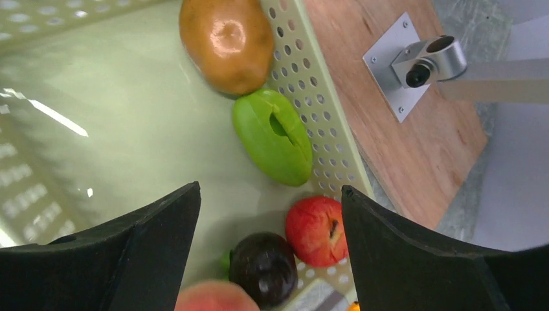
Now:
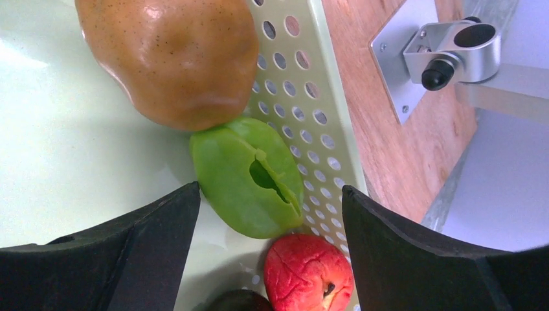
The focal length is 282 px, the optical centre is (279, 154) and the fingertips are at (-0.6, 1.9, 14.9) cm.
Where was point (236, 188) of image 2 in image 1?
[261, 136]
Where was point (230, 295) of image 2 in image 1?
[254, 235]
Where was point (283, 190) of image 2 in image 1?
[293, 138]
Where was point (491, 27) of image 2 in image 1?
[452, 37]
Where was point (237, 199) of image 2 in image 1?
[262, 144]
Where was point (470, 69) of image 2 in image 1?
[442, 68]
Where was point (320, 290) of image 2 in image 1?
[326, 225]
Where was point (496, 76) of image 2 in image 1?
[465, 73]
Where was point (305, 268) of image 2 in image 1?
[314, 207]
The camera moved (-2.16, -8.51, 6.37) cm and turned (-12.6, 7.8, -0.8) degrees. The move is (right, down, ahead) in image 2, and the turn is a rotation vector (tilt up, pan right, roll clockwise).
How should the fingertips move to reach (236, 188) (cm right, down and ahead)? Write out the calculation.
Same point in image 1: (261, 136)
Lens distortion: small
Corrected for the turn = (261, 136) rotated by (12.6, -7.8, 0.8) degrees = (221, 70)
Disparity in y = 70 - 188 = -118 px
Pixels from centre = 70 - 154 = -84 px
Depth = (focal length · move down - pixels from centre · move ahead) / disparity = (282 · (-8.51) - (-84) · 6.37) / (-118) = (-2399.82 - (-535.08)) / (-118) = -1864.74 / (-118) = 15.8 cm
Right of the camera = (x - centre x) · depth / focal length = (236 - 279) · 15.8 / 282 = -2.4 cm
Down from the camera = (y - centre y) · depth / focal length = (188 - 154) · 15.8 / 282 = 1.9 cm
Offset = (right, down, depth) - fingertips = (-2.4, 1.9, 15.8) - (-0.6, 1.9, 14.9) = (-1.8, 0.0, 0.9) cm
Between the fingers? yes
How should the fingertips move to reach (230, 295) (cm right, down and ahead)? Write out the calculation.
Same point in image 1: (254, 235)
Lens distortion: small
Corrected for the turn = (254, 235) rotated by (12.6, -7.8, 0.8) degrees = (215, 171)
Disparity in y = 171 - 295 = -124 px
Pixels from centre = 171 - 154 = 17 px
Depth = (focal length · move down - pixels from centre · move ahead) / disparity = (282 · (-8.51) - 17 · 6.37) / (-124) = (-2399.82 - 108.29) / (-124) = -2508.11 / (-124) = 20.2 cm
Right of the camera = (x - centre x) · depth / focal length = (230 - 279) · 20.2 / 282 = -3.5 cm
Down from the camera = (y - centre y) · depth / focal length = (295 - 154) · 20.2 / 282 = 10.1 cm
Offset = (right, down, depth) - fingertips = (-3.5, 10.1, 20.2) - (-0.6, 1.9, 14.9) = (-2.9, 8.2, 5.3) cm
Between the fingers? no
